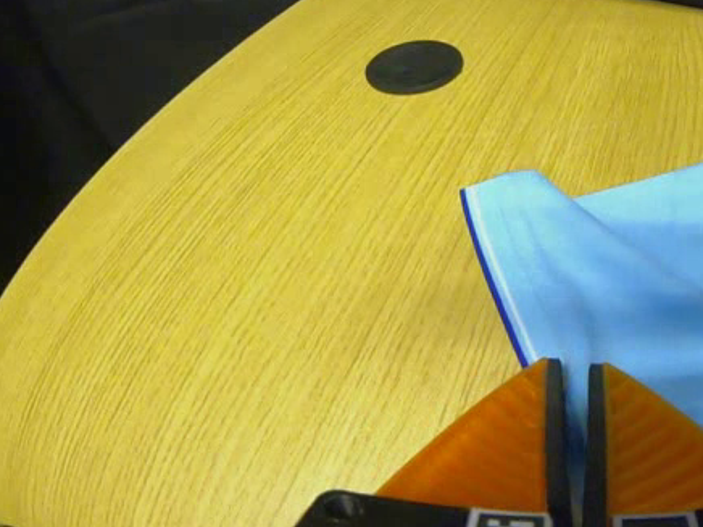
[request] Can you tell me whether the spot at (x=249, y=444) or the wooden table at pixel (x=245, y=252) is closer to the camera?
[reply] spot at (x=249, y=444)
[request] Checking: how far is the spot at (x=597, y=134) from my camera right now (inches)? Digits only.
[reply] 8
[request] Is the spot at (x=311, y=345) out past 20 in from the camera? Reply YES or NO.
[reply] NO
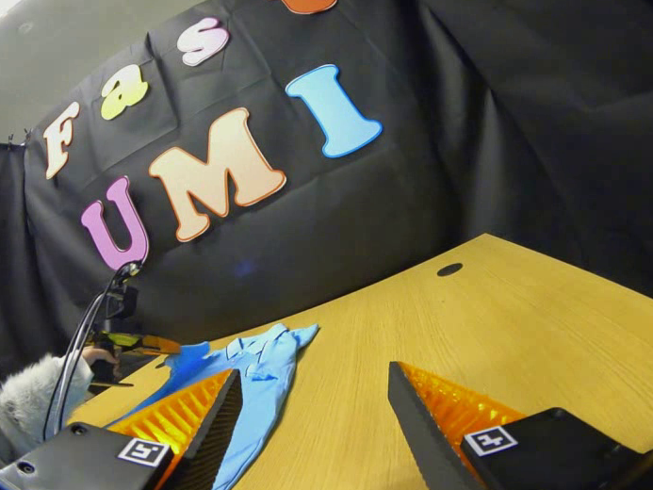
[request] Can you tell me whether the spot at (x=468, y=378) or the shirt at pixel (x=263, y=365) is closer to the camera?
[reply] spot at (x=468, y=378)
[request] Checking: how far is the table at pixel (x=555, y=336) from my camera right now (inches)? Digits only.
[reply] 8
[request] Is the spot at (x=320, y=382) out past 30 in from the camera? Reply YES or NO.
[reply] NO
